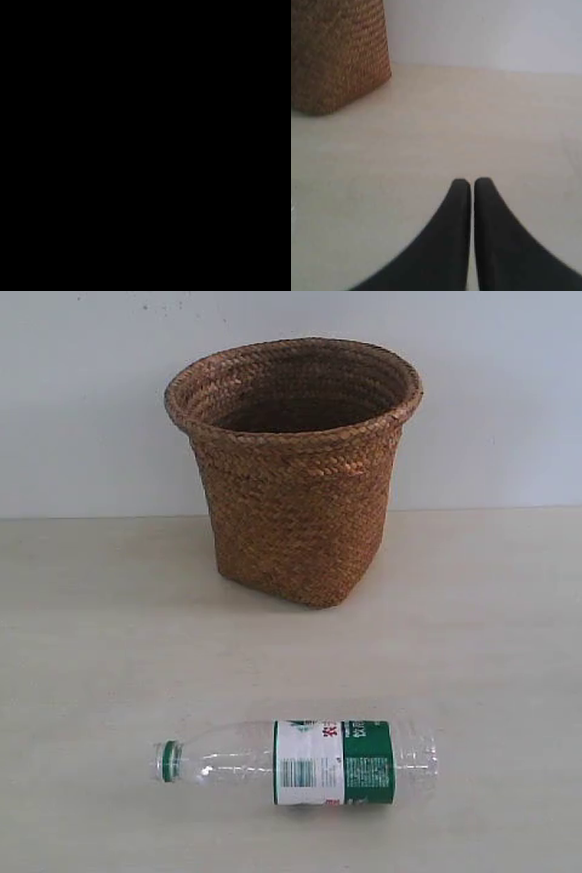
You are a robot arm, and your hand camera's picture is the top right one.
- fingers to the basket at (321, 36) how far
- 40.5 cm away.
